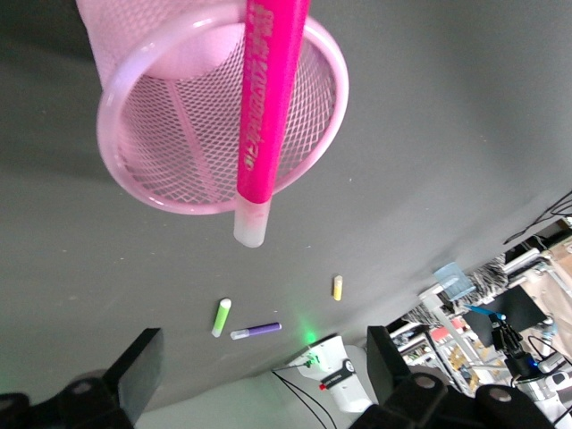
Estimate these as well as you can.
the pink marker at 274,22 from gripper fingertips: 14 centimetres
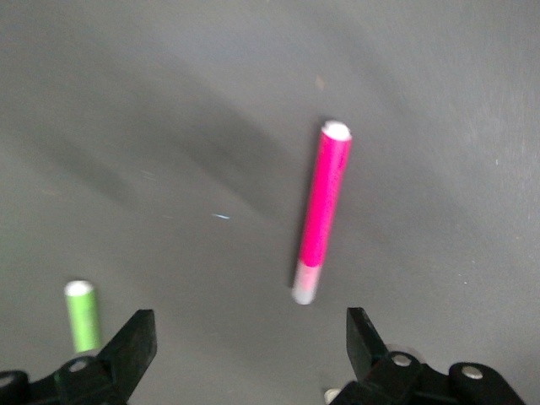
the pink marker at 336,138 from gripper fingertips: 11 centimetres
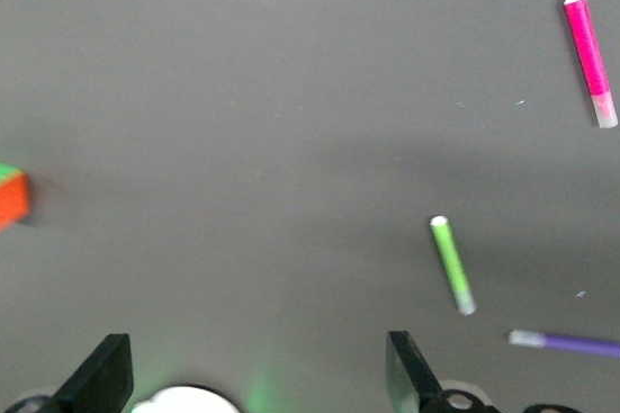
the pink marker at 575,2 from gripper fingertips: 42 centimetres
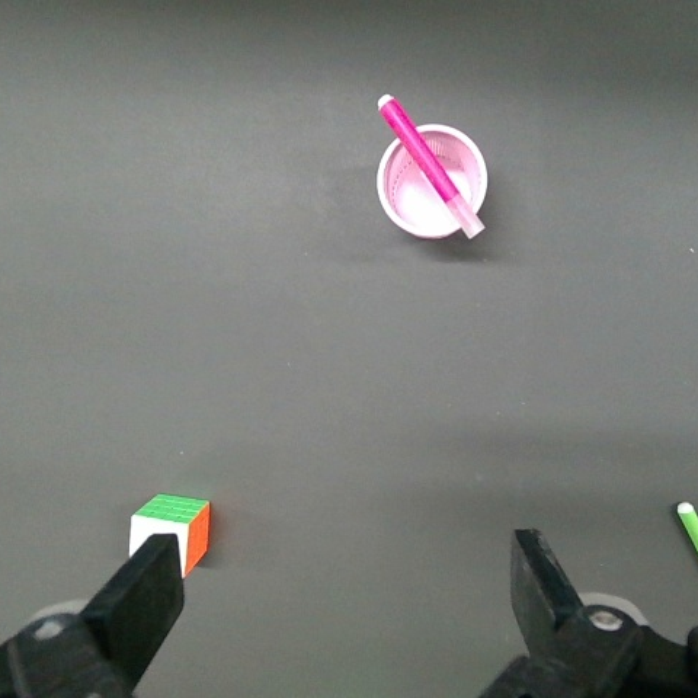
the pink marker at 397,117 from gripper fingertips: 36 centimetres
